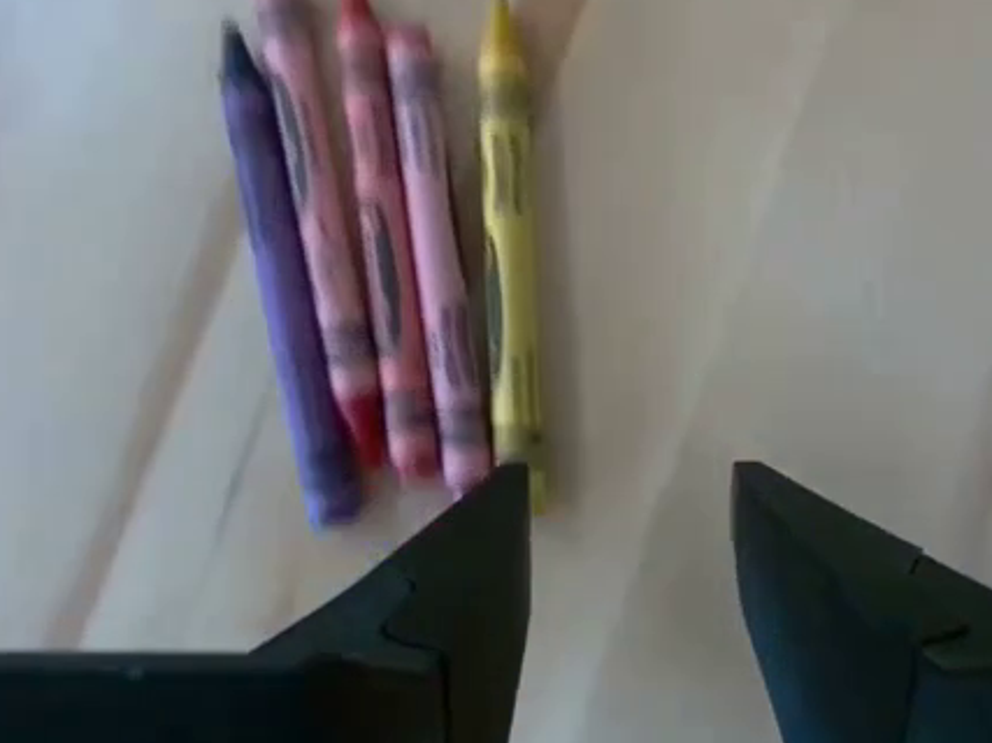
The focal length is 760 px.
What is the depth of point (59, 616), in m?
0.130
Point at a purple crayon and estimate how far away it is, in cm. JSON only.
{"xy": [319, 442], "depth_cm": 12.5}
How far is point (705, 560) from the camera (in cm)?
12.7
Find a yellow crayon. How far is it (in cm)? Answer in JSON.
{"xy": [500, 66], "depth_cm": 13.0}
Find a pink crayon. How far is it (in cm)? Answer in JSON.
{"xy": [412, 59], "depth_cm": 13.0}
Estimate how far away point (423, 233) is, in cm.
12.9
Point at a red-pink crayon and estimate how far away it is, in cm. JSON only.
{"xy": [282, 3], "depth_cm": 13.5}
